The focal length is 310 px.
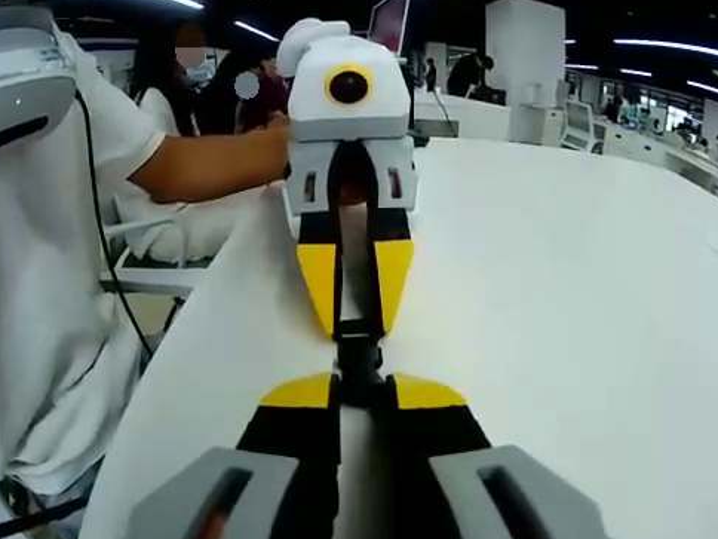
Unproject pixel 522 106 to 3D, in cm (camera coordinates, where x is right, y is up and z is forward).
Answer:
(241.6, 236.6, 370.4)

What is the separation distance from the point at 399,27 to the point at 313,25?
0.744 metres

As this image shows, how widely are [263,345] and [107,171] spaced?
0.330 m

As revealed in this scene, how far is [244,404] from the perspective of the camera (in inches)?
4.77

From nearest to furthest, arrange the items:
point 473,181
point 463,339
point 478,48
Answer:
point 463,339 → point 473,181 → point 478,48

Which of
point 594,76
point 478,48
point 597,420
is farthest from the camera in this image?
point 478,48

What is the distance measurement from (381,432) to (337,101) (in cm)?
17.2

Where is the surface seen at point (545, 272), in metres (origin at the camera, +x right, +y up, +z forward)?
(0.139, -0.004, 0.205)

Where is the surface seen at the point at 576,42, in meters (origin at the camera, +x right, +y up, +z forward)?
(3.932, 4.013, 3.491)

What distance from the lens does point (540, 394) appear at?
0.121 meters

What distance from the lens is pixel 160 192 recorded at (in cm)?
34.0

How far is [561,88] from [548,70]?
911 mm

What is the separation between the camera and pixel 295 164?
190 mm

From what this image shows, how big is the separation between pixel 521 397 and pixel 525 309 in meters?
0.068

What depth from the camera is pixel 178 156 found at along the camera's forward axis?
1.073 ft

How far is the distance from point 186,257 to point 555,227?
865mm

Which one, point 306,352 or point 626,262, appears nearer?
point 306,352

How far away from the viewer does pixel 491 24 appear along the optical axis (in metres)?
3.748

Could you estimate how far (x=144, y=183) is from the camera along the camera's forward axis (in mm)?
323

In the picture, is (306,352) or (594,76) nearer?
(306,352)

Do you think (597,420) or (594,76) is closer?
(597,420)

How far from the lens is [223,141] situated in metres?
0.336

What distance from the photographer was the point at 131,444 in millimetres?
93
